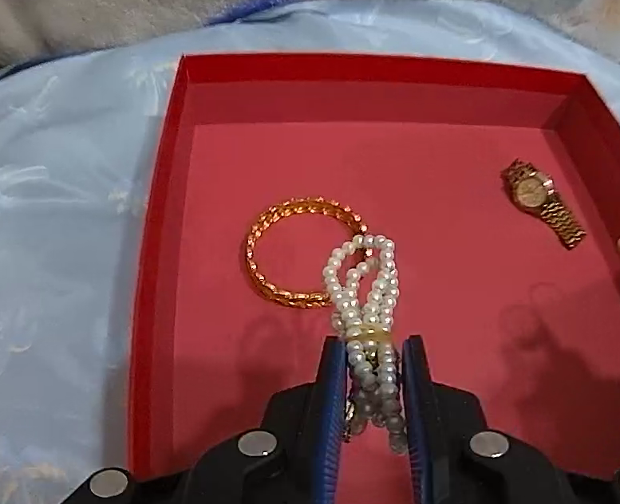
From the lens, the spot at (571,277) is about 228 mm away.
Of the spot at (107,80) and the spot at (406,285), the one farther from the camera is the spot at (107,80).
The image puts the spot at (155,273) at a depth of 181 mm.
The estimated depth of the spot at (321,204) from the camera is 239 mm.
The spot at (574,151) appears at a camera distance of 273 mm.
